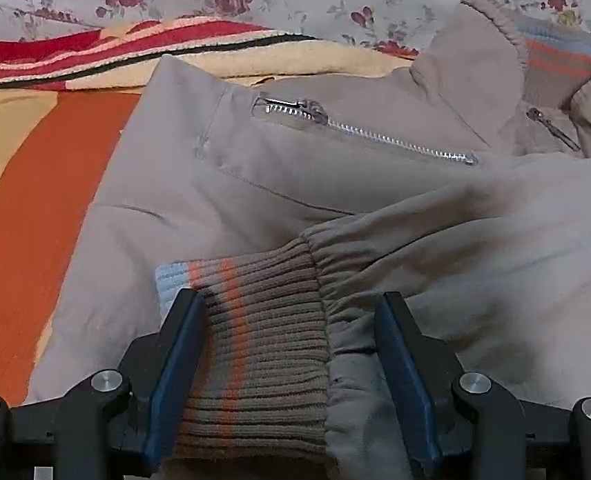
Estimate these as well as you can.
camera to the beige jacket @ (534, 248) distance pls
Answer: around 12.7 cm
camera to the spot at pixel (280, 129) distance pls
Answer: around 17.2 cm
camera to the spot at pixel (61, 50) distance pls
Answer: around 25.9 cm
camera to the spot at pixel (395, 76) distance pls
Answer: around 22.2 cm
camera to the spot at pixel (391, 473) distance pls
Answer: around 9.1 cm
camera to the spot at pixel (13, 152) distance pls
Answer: around 21.2 cm
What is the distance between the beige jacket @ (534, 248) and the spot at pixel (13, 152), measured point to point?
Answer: around 27.0 cm
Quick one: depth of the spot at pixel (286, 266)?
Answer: around 12.4 cm
